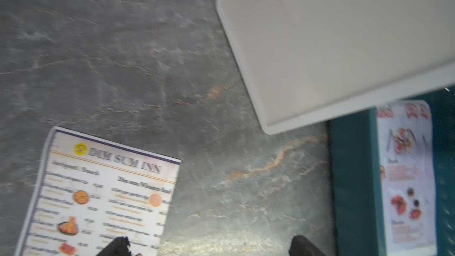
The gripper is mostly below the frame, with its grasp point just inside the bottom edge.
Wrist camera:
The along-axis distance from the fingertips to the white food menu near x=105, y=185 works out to 10cm.
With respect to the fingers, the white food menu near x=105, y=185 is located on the left.
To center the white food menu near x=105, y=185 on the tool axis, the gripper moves 11cm left and 4cm down.
